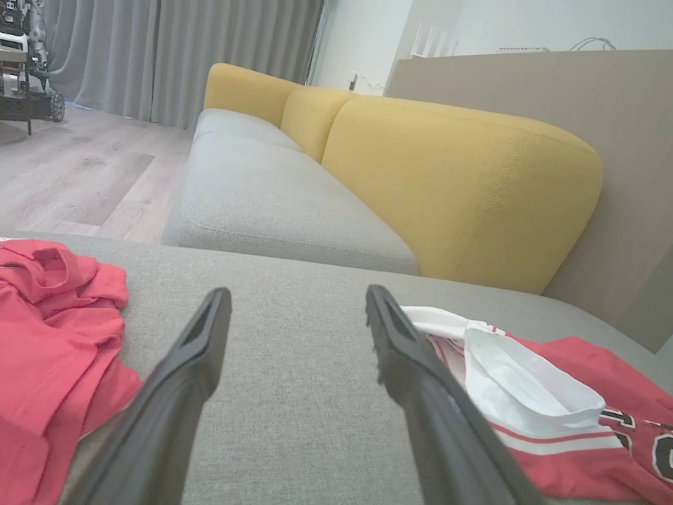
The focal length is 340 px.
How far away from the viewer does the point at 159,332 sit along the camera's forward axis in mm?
277

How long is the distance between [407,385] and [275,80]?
117.83 inches

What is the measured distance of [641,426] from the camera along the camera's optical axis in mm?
310

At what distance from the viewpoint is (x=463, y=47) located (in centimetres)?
179.2

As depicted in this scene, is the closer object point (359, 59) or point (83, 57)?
point (359, 59)

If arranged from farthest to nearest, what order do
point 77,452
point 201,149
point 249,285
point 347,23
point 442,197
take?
point 347,23, point 201,149, point 442,197, point 249,285, point 77,452

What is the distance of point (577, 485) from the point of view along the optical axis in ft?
0.891

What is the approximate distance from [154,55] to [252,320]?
12.153 ft

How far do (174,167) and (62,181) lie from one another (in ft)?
2.362

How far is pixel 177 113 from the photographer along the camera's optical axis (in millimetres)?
3321

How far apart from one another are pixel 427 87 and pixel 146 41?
9.334 feet

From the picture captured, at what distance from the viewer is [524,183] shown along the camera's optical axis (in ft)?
2.395

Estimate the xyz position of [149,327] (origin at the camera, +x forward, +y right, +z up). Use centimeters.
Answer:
(27.9, -16.2, -6.5)

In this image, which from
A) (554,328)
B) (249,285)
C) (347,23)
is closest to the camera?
(249,285)

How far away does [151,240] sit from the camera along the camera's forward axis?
114.2cm

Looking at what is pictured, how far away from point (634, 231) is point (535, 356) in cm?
64.3

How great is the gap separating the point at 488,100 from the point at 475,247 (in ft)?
2.283

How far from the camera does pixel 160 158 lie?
2.156m

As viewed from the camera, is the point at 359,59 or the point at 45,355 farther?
the point at 359,59

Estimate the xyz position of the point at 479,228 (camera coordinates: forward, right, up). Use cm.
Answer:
(76.4, 30.1, 5.0)

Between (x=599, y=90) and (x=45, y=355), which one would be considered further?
(x=599, y=90)

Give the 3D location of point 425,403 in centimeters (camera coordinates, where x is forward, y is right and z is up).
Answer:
(6.9, 1.8, -3.0)

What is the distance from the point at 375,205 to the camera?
1.131 m
